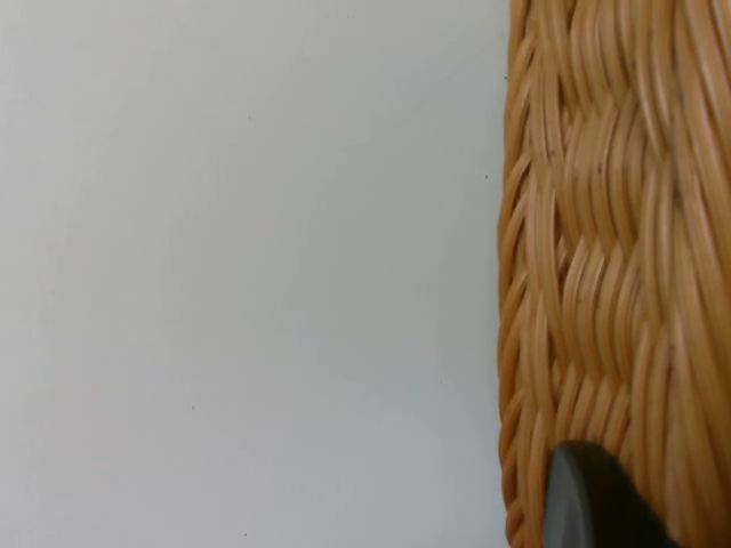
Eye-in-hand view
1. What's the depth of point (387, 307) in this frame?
around 10.9 inches
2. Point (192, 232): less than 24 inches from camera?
yep
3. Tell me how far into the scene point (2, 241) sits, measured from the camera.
around 9.0 inches
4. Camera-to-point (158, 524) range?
around 9.8 inches
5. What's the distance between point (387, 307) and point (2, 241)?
around 5.4 inches
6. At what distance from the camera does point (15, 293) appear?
around 9.0 inches
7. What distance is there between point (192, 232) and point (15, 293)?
around 2.3 inches
